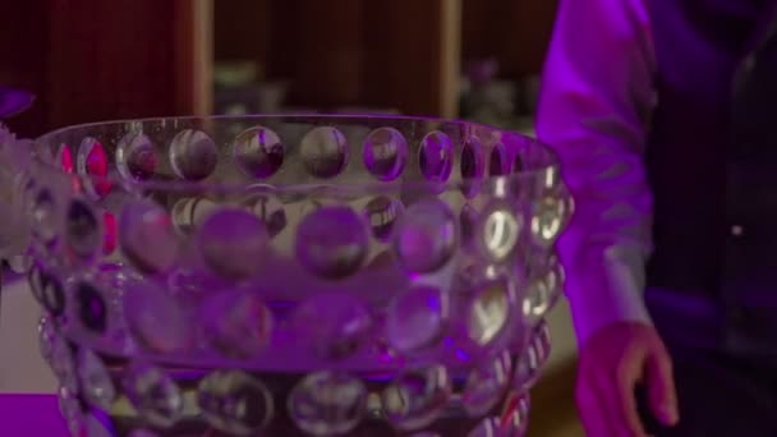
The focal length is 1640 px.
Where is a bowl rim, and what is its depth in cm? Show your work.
Position in the image: (375, 185)
Edges: (33, 155), (559, 162)
Span in pixels = √((559 − 33)² + (162 − 155)²) = 526 px
True span ≈ 29.6 cm
Distance = focal length × true span ÷ span in pixels = 1640 × 29.6 ÷ 526 = 92.3 cm
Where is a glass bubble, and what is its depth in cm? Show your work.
Position in the image: (332, 325)
Edges: (293, 321), (371, 329)
Span in pixels = √((371 − 293)² + (329 − 321)²) = 78 px
True span ≈ 4.2 cm
Distance = focal length × true span ÷ span in pixels = 1640 × 4.2 ÷ 78 = 88.3 cm
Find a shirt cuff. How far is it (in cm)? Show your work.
Position in the image: (606, 294)
Edges: (573, 320), (643, 265)
Span in pixels = √((643 − 573)² + (320 − 265)²) = 89 px
True span ≈ 10.9 cm
Distance = focal length × true span ÷ span in pixels = 1640 × 10.9 ÷ 89 = 200.9 cm
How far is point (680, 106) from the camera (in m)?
2.18
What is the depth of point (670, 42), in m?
2.15
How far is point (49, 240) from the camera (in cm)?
92.2
